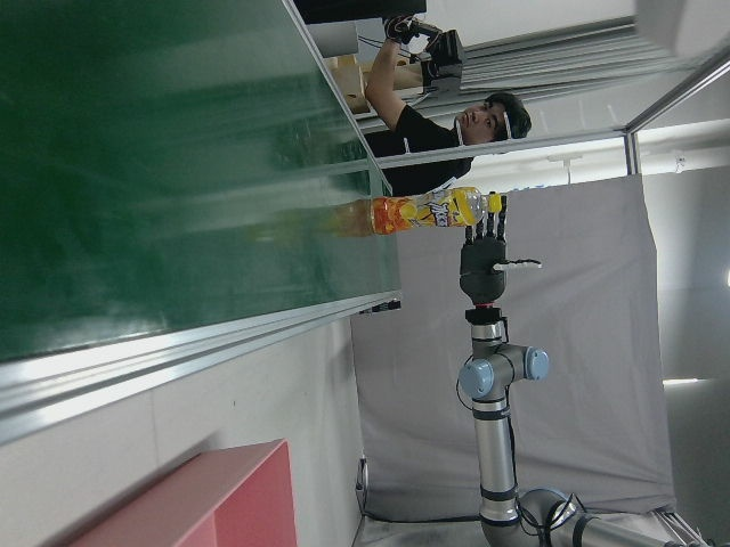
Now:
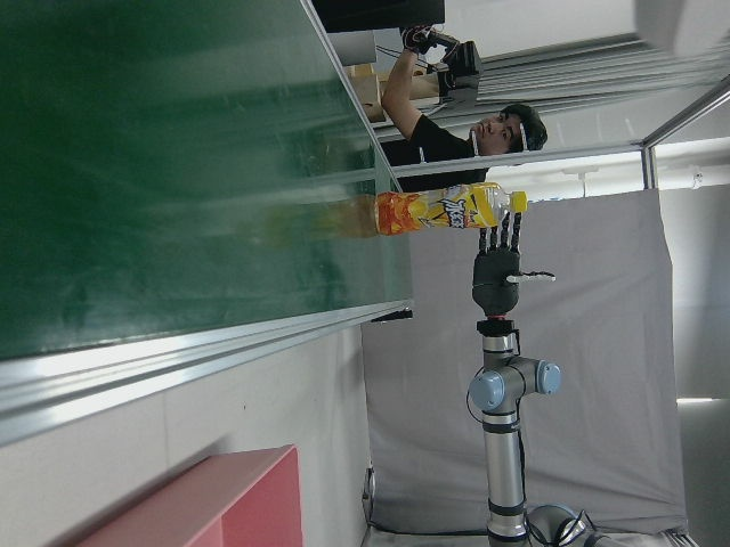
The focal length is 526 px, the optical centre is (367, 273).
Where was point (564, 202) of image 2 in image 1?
[549, 189]
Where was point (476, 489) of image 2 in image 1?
[467, 476]
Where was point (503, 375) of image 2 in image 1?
[492, 363]
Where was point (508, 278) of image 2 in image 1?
[494, 266]
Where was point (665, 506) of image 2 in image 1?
[654, 486]
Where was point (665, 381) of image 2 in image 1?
[652, 363]
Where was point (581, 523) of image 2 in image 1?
[571, 505]
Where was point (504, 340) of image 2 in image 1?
[492, 328]
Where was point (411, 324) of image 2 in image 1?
[399, 314]
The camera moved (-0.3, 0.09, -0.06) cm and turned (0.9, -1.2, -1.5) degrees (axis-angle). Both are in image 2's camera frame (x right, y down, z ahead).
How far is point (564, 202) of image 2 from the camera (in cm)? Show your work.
In image 1: (549, 189)
Lens distortion: small
With the camera's turn undone = (549, 189) rotated by (-0.9, 1.2, 1.5) degrees = (563, 202)
Disparity in x = 563 - 564 = -1 px, too small to triangulate
Estimated depth ≈ 162.8 cm
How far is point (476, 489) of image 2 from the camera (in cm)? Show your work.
In image 1: (467, 476)
Lens distortion: small
With the camera's turn undone = (467, 476) rotated by (-0.9, 1.2, 1.5) degrees = (474, 489)
Disparity in x = 474 - 476 = -2 px, too small to triangulate
Estimated depth ≈ 163.3 cm
